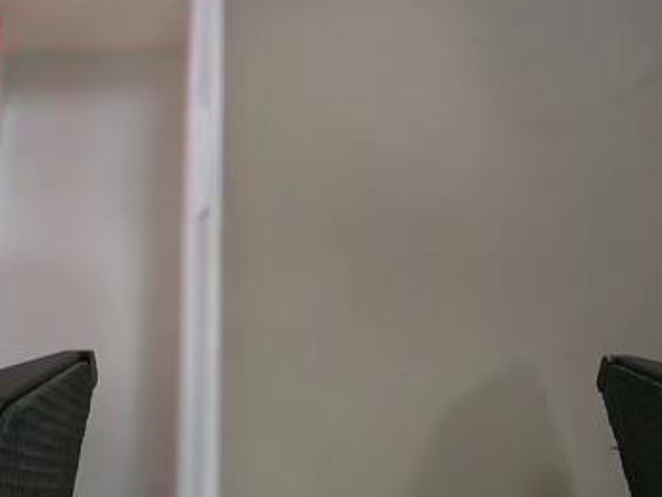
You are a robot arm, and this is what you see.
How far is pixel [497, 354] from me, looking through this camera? Around 0.113 meters.
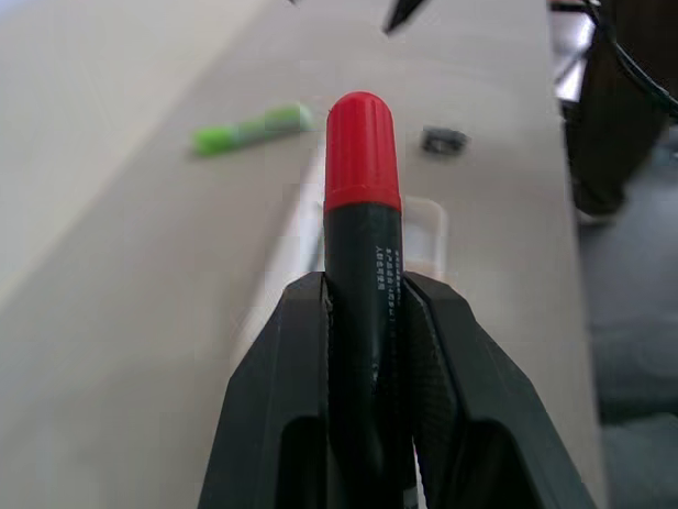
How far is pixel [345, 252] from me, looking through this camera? Around 0.091 meters.
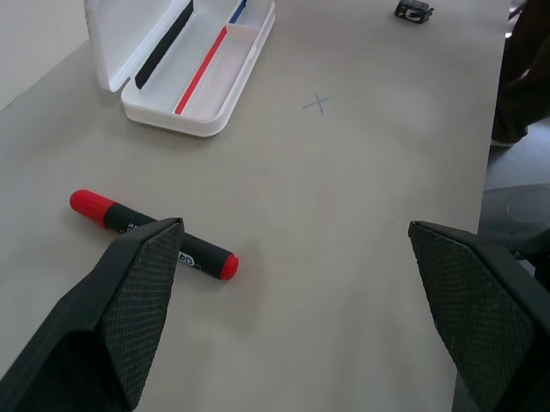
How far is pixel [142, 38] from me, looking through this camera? Around 0.289 meters.
